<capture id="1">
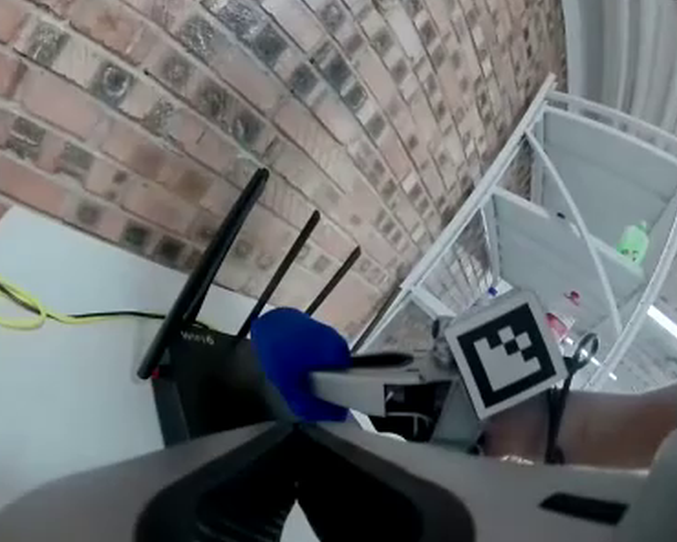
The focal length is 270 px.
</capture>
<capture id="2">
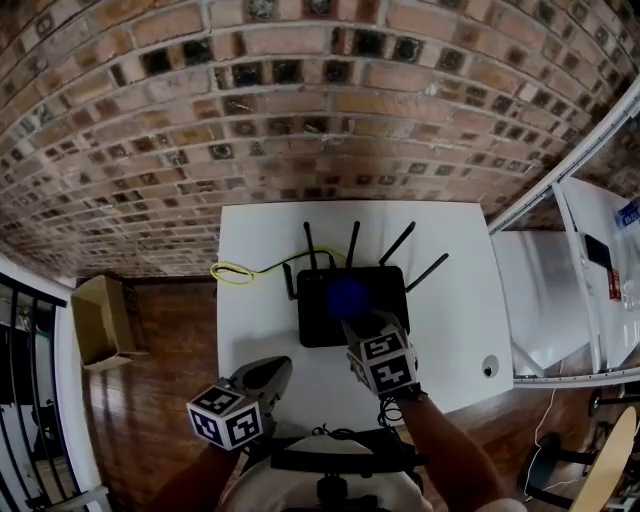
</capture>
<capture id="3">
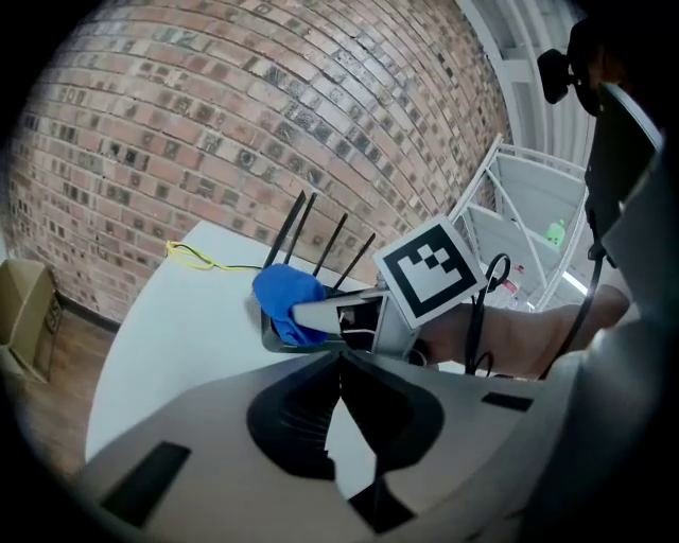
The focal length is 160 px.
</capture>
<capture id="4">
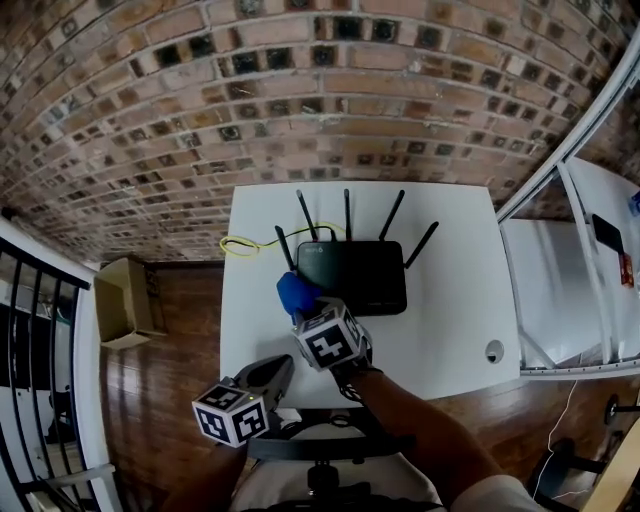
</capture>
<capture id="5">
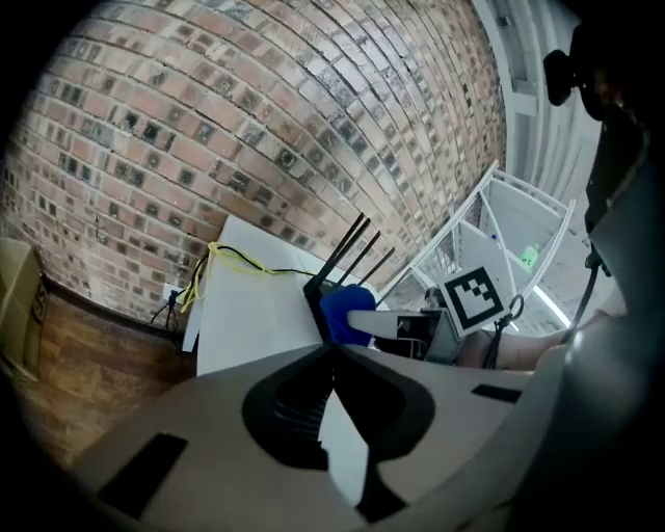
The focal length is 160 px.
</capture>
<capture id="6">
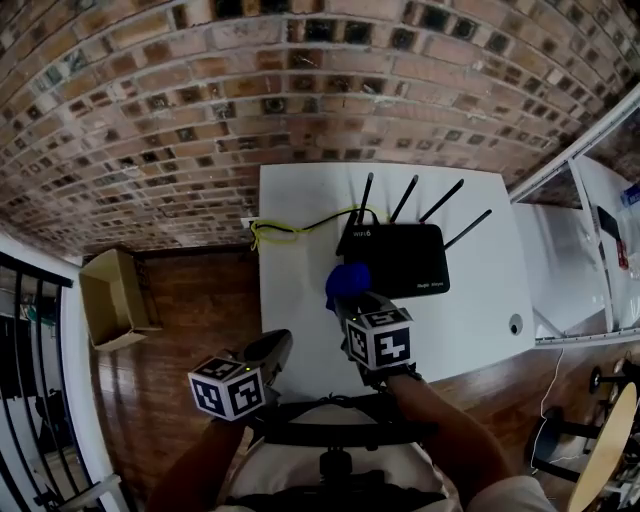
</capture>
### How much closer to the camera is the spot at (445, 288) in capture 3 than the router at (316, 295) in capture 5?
24.1 centimeters

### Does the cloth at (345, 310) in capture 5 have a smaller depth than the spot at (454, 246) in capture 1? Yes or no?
yes

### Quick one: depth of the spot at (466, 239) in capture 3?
105.1 centimeters

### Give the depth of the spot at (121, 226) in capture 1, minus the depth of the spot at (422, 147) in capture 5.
-14.8 centimeters

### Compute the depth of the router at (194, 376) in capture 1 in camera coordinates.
22.0 centimeters

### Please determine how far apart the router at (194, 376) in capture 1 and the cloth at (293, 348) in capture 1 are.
9.6 centimeters

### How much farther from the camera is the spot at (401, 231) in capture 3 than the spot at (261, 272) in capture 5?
42.5 centimeters

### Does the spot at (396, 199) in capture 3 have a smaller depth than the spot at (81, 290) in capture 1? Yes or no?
no

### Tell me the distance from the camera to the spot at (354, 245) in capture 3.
67.7 centimeters

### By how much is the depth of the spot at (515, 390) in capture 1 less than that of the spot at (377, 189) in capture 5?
40.1 centimeters

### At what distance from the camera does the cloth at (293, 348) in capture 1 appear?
24.0 centimeters

